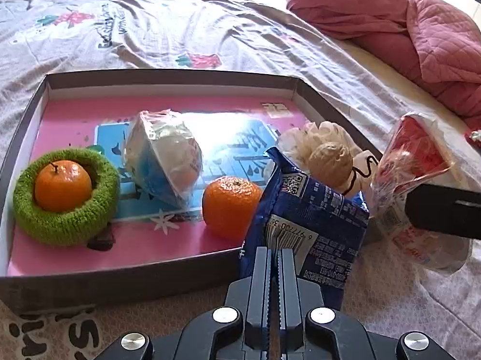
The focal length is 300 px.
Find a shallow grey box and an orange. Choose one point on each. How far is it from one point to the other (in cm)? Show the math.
Shallow grey box: at (45, 293), depth ≈ 10.0 cm
Orange: at (229, 199), depth ≈ 16.6 cm
Gap in the image plane ≈ 9.2 cm
Depth gap = 16.6 - 10.0 = 6.6 cm
Total distance = √(gap in the image plane² + depth gap²) = √(9.2² + 6.6²) = 11.3 cm
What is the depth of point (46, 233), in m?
0.12
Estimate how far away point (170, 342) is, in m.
0.07
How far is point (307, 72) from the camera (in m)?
0.47
